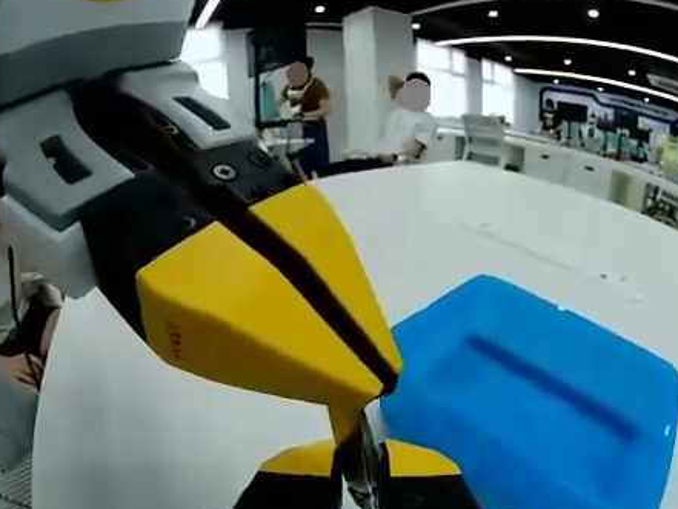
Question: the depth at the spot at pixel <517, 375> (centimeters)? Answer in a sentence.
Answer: The estimated depth of the spot at pixel <517, 375> from the camera is 19.2 cm.

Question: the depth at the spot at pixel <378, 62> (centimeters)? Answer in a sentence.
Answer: The estimated depth of the spot at pixel <378, 62> from the camera is 327.1 cm.

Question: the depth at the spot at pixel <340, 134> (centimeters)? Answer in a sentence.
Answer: The estimated depth of the spot at pixel <340, 134> from the camera is 434.2 cm.

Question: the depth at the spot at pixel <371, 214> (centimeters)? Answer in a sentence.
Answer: The estimated depth of the spot at pixel <371, 214> from the camera is 53.2 cm.

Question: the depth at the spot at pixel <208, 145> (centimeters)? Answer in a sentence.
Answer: The estimated depth of the spot at pixel <208, 145> from the camera is 7.7 cm.

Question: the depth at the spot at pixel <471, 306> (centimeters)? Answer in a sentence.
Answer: The estimated depth of the spot at pixel <471, 306> from the camera is 22.0 cm.

